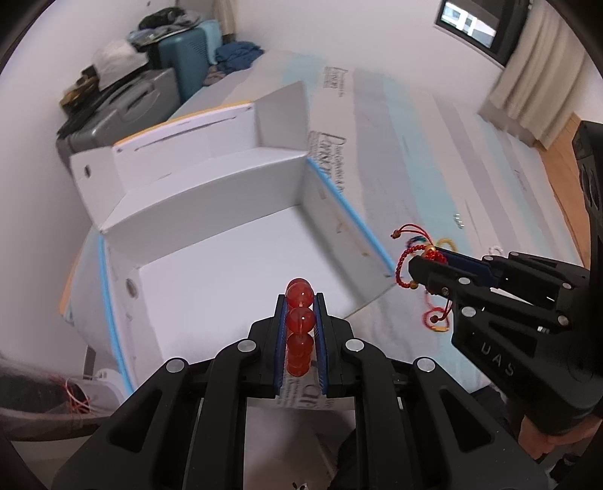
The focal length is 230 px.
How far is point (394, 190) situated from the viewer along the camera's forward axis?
50.7 centimetres

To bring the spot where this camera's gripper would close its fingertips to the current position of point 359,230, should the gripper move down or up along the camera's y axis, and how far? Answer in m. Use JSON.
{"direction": "up", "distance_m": 0.058}

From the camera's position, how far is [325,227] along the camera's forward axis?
37.8 centimetres

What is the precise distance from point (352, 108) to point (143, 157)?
68.3 cm

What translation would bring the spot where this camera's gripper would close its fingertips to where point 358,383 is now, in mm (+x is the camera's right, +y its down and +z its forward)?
(19, 9, -67)

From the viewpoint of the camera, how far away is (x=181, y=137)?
0.41m

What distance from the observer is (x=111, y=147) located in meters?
0.34

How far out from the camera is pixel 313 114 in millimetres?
646

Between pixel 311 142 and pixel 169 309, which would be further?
pixel 311 142

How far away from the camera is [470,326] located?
0.07 metres

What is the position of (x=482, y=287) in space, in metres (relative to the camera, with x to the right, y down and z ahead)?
(0.091, 0.020, 0.087)

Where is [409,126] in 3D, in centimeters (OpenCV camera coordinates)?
(40.6, -44.7, 70.2)

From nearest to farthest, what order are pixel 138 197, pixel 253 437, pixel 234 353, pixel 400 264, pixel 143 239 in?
pixel 234 353
pixel 400 264
pixel 143 239
pixel 138 197
pixel 253 437

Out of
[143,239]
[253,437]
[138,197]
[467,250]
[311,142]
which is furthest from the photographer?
[253,437]

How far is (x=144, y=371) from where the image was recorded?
207mm

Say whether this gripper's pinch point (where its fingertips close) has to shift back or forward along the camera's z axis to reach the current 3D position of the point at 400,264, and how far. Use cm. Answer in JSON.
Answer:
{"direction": "forward", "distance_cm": 4.0}

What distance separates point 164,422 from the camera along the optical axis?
0.04 meters

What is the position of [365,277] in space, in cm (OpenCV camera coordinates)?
(9.7, 4.4, 32.6)

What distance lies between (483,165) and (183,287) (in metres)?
1.08

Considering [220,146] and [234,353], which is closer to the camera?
[234,353]

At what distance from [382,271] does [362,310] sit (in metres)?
0.10

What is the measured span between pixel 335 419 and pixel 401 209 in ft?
2.49

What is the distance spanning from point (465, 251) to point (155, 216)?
0.61m

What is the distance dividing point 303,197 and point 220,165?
0.16 metres

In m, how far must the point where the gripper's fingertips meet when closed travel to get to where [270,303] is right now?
0.22

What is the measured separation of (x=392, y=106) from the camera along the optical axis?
76.2 centimetres

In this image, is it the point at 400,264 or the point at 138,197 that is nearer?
the point at 400,264
